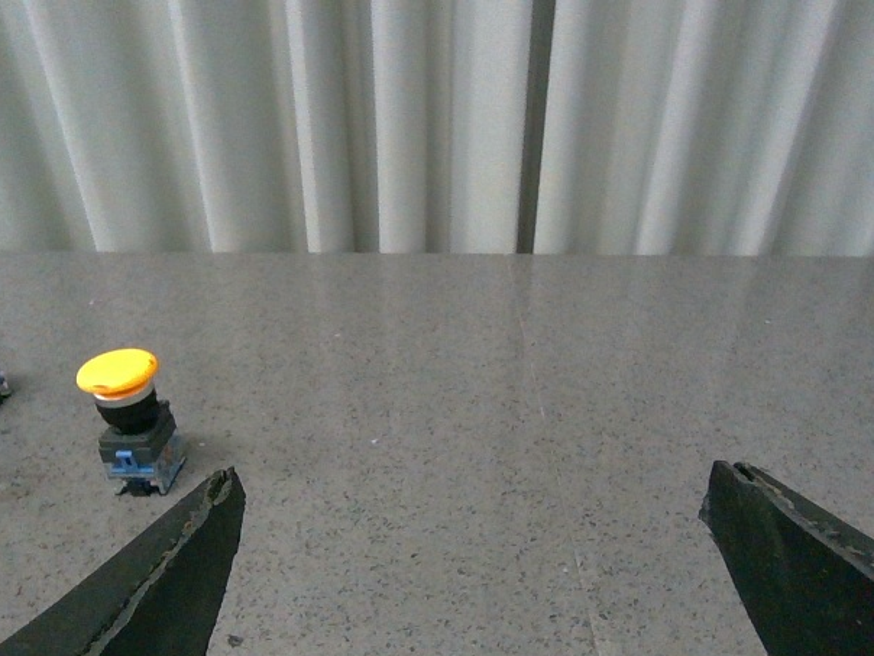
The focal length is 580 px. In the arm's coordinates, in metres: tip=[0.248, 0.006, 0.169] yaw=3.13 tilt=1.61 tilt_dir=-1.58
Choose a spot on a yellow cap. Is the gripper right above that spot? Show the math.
Yellow cap: at (119, 372)
Going straight down, the gripper lands: below the image
Offset right in the image ≈ -0.160 m
Offset up in the image ≈ 0.175 m
Image right, in the arm's axes = (cos(yaw), sin(yaw)) = (cos(3.13), sin(3.13)) = (-1.000, 0.012)
Image up, in the arm's axes = (-sin(yaw), cos(yaw)) = (-0.012, -1.000)
Move = offset right × image right + offset up × image up = -0.160 × (-1.000, 0.012) + 0.175 × (-0.012, -1.000) = (0.158, -0.177) m
Target = tip + move = (0.248, 0.006) + (0.158, -0.177) = (0.406, -0.171) m
Distance to move = √(0.158² + (-0.177)²) = 0.237 m
Lined up (within 0.02 m)? 0.237 ≥ 0.02, so no
